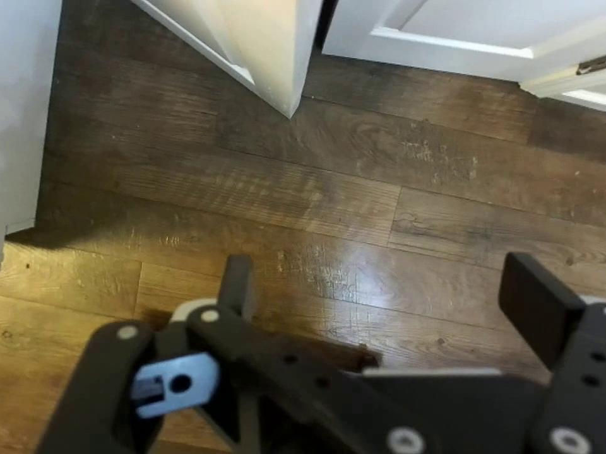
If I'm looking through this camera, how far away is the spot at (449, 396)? 9 cm.
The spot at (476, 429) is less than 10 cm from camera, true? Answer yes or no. Yes.
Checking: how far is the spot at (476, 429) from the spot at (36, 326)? 130 cm.
